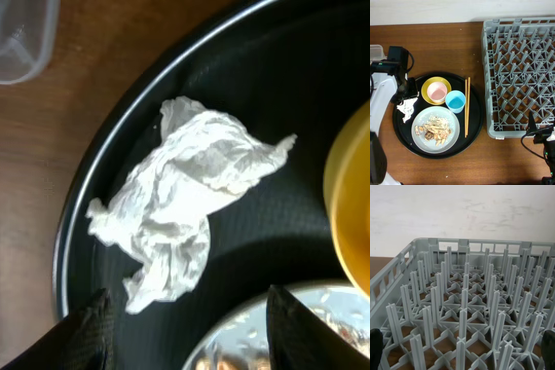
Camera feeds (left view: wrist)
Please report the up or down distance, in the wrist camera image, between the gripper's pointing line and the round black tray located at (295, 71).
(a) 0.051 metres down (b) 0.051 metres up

(b) 0.051 metres up

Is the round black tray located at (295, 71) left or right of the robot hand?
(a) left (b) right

(b) right

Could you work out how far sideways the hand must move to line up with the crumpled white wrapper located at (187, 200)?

0.002 metres to the left

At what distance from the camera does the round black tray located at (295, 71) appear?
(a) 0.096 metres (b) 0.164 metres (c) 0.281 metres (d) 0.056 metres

(b) 0.164 metres

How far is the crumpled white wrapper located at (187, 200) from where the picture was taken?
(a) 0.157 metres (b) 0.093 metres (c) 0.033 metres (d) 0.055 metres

(a) 0.157 metres

